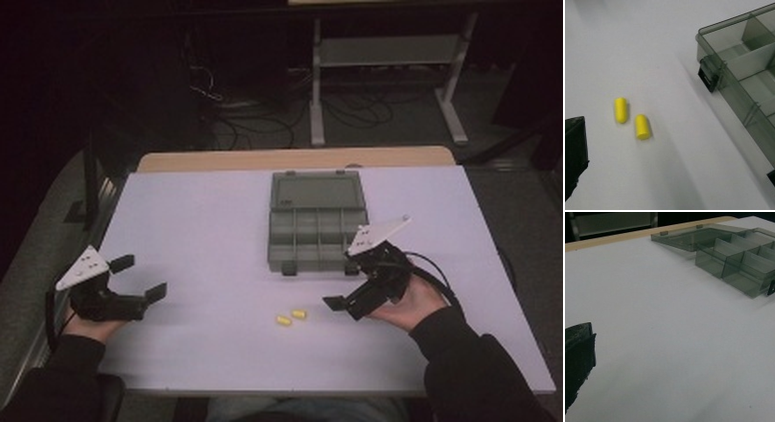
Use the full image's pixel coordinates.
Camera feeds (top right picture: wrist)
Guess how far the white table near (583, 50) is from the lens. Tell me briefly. The depth is 26.6 centimeters.
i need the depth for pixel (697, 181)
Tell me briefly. It's roughly 17.7 centimeters from the lens.
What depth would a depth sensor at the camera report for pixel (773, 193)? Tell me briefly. About 16.9 centimeters from the camera.
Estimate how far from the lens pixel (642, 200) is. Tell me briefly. Maybe 17.1 centimeters.
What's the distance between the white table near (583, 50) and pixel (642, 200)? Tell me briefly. Looks like 19.8 centimeters.
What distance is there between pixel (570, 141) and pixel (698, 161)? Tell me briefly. They're about 13.2 centimeters apart.
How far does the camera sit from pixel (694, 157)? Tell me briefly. About 18.8 centimeters from the camera.
